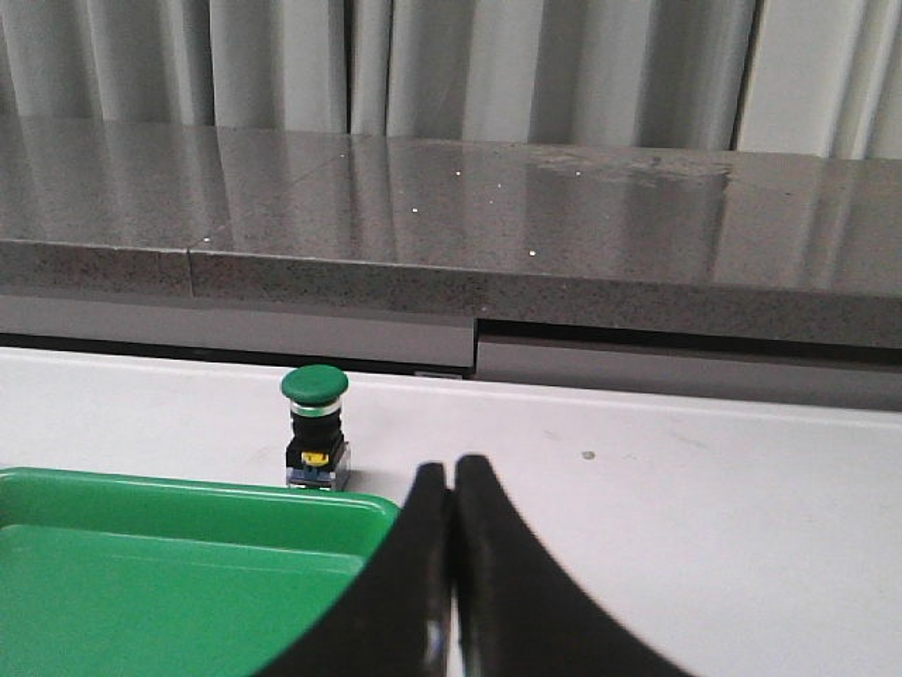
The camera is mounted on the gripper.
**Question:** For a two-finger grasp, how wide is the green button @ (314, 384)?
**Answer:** 0.037 m.

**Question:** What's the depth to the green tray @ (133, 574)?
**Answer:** 0.359 m.

